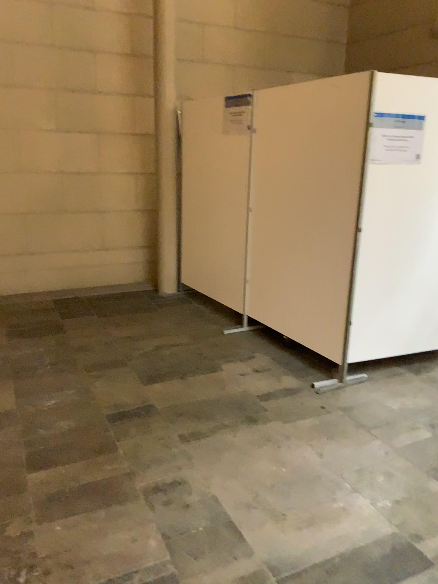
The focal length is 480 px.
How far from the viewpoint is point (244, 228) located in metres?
4.02

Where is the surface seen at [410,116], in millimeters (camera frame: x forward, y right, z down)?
(2945, 1159, -1057)

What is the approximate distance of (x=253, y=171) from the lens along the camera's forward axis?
381 cm

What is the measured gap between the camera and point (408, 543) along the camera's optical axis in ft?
6.35

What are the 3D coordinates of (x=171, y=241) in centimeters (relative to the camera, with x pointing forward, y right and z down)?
(491, -49, -49)

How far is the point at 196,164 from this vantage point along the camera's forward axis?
4.57 meters

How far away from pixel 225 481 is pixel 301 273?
1.66 metres

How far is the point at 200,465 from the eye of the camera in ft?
7.80

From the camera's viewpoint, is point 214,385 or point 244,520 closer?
point 244,520

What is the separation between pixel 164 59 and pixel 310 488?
13.1ft

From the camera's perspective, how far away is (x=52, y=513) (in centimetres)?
204

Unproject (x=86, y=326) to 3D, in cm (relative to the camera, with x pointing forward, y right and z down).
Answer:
(419, -115, 31)

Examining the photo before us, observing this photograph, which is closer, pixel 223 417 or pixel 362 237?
pixel 223 417

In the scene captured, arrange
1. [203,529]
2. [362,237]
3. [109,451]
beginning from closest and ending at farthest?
[203,529] < [109,451] < [362,237]

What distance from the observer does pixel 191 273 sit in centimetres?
492

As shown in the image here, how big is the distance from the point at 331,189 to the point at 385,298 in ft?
2.71

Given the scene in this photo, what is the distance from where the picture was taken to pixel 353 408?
9.69ft

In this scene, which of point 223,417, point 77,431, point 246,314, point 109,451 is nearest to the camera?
point 109,451

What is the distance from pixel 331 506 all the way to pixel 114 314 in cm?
288

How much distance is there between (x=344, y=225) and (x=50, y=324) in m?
2.63

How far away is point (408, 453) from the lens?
2.51 metres

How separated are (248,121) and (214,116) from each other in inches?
22.2
